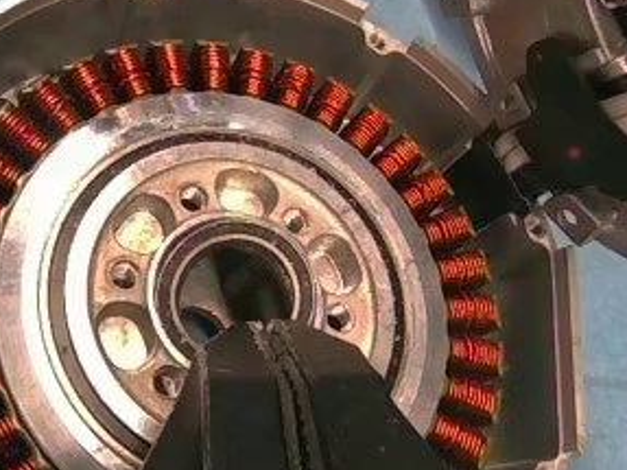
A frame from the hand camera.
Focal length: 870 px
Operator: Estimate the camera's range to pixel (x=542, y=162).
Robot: 122 mm
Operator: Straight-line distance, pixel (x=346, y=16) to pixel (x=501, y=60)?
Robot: 22 mm
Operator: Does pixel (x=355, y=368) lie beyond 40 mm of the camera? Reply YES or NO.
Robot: YES
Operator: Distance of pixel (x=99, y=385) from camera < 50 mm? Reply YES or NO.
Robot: NO
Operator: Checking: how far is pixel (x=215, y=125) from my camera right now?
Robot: 118 mm
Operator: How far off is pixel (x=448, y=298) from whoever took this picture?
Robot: 123 mm
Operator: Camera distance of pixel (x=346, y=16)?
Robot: 126 mm
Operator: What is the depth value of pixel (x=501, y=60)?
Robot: 123 mm
